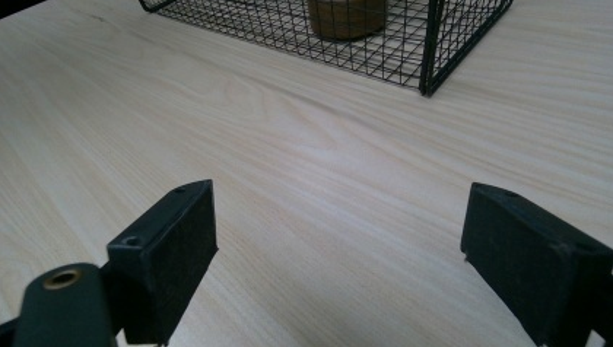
Which has the lower depth value, the point at (x=148, y=263) or the point at (x=305, y=59)?
A) the point at (x=305, y=59)
B) the point at (x=148, y=263)
B
Which has the lower depth value, the point at (x=244, y=105) or the point at (x=175, y=29)?
A) the point at (x=175, y=29)
B) the point at (x=244, y=105)
B
Which has the lower depth value, the point at (x=502, y=238) or the point at (x=448, y=201)?
A) the point at (x=502, y=238)
B) the point at (x=448, y=201)
A
